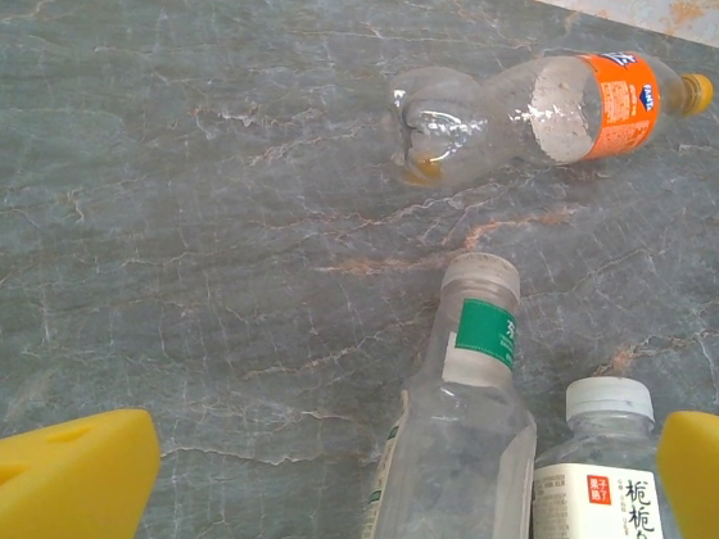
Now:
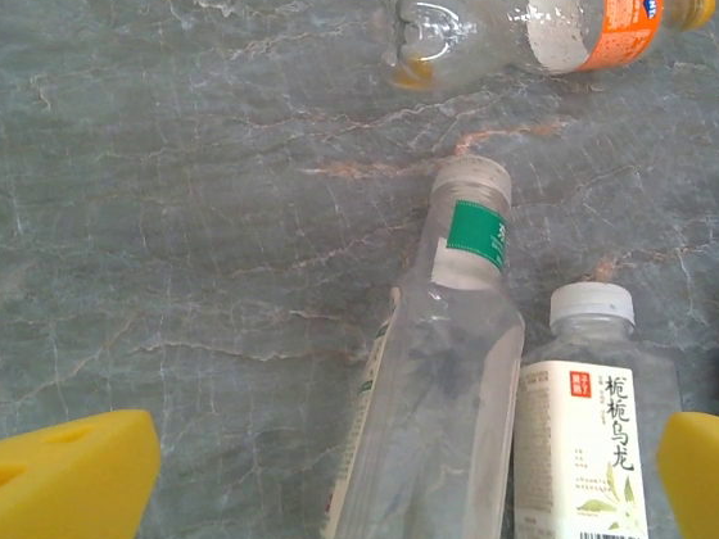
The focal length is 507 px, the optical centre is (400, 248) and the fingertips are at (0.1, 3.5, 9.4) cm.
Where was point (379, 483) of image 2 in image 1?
out of view
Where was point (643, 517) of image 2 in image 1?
out of view
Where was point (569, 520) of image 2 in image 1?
out of view
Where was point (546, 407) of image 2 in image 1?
[564, 515]
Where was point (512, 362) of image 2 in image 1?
[525, 467]
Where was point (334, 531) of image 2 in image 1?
out of view
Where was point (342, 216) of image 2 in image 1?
[354, 313]
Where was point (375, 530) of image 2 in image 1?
out of view
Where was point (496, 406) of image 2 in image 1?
[510, 514]
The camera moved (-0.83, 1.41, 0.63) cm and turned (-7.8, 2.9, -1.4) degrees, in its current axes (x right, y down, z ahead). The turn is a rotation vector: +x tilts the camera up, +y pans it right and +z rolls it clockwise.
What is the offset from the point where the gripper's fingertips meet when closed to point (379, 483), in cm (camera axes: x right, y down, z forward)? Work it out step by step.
In image 1: out of view, so can't triangulate
Depth ≈ 17.0 cm
Right of the camera = (x - centre x) × depth / focal length = (379 - 400) × 17.0 / 507 = -0.7 cm
Down from the camera = (y - centre y) × depth / focal length = (483 - 248) × 17.0 / 507 = 7.9 cm
From the fingertips = (right, down, depth) - fingertips = (-0.7, 7.9, 17.0) - (0.1, 3.5, 9.4) = (-0.8, 4.4, 7.6) cm
If I closed now, would that point be between the fingertips? no
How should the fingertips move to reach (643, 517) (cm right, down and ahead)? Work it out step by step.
In image 1: out of view, so can't triangulate
Depth ≈ 19.9 cm
Right of the camera ≈ 9.7 cm
Down from the camera ≈ 10.7 cm
From the fingertips = (right, down, depth) - fingertips = (9.7, 10.7, 19.9) - (0.1, 3.5, 9.4) = (9.6, 7.2, 10.5) cm
If I closed now, would that point be between the fingertips? no
